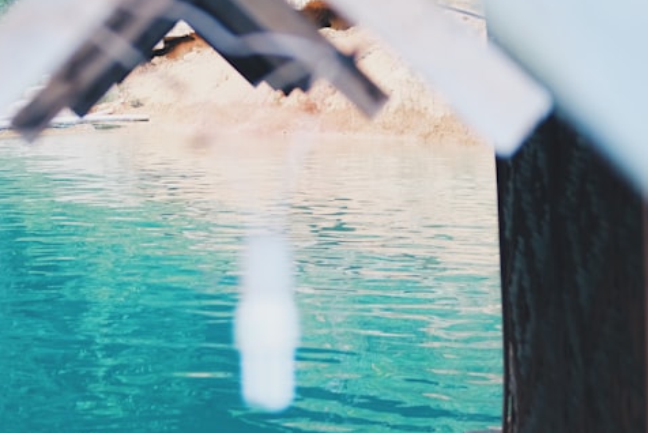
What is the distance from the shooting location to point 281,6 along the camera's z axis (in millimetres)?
2296

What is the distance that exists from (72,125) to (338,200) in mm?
12328

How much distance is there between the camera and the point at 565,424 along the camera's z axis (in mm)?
3376

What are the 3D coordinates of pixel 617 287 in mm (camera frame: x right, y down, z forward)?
(719, 175, 2760)

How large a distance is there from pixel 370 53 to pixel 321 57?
74.5 feet

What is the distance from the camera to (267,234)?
1574 centimetres

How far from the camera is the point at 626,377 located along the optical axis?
8.94ft

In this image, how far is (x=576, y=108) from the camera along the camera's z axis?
117 inches

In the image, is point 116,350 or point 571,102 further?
point 116,350

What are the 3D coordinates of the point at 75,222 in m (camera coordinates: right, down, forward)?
(-3.99, 0.10, 17.13)

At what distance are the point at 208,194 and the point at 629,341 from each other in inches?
655

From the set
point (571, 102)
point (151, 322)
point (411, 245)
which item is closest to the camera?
point (571, 102)

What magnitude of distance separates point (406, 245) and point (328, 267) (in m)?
1.33

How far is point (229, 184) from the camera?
20.6m

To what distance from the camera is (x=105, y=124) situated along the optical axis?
27920 millimetres

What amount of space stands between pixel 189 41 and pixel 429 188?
1095 centimetres

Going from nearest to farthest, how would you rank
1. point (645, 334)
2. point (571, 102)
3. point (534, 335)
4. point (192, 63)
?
point (645, 334) < point (571, 102) < point (534, 335) < point (192, 63)

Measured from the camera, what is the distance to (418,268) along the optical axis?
1369 centimetres

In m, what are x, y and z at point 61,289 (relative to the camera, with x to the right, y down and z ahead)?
(-3.33, 0.93, 13.58)

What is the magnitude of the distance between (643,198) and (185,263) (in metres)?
12.2

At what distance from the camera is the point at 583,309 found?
10.1ft

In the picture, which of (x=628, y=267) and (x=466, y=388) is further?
(x=466, y=388)

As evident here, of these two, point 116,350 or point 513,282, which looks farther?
point 116,350
